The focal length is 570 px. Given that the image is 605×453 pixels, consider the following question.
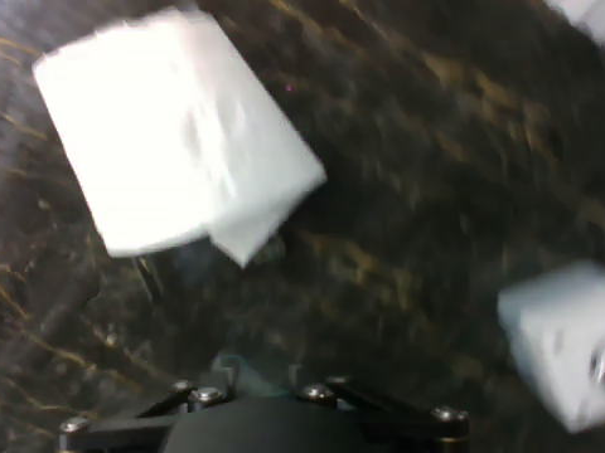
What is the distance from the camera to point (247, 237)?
0.396 metres

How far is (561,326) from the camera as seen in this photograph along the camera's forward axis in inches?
14.00

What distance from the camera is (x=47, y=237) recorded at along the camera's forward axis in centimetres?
39.4

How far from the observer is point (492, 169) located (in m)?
0.401

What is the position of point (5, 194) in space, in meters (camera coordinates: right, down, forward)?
(-0.206, -0.022, 0.386)

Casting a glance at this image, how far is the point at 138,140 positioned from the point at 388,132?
0.591 ft

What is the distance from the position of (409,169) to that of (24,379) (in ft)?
1.048

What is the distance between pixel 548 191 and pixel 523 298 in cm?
7.7

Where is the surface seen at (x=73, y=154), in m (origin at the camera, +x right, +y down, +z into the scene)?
(-0.118, -0.037, 0.289)

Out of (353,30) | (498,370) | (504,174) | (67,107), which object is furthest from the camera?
(498,370)

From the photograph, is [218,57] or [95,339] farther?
[95,339]

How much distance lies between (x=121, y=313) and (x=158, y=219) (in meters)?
0.151

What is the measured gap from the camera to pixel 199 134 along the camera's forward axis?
286 mm

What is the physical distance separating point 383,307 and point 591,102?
19.8 cm

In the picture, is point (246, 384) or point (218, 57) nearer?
point (218, 57)

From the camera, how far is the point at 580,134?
39.9cm

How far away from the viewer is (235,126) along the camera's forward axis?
0.966 feet

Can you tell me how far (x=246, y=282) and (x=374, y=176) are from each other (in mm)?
118

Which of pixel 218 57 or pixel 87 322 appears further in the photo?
pixel 87 322

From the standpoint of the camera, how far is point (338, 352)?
16.71 inches

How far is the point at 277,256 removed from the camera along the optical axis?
406 mm

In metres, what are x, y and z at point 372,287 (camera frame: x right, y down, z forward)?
(0.050, 0.044, 0.415)

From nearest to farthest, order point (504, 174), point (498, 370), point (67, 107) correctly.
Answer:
point (67, 107)
point (504, 174)
point (498, 370)
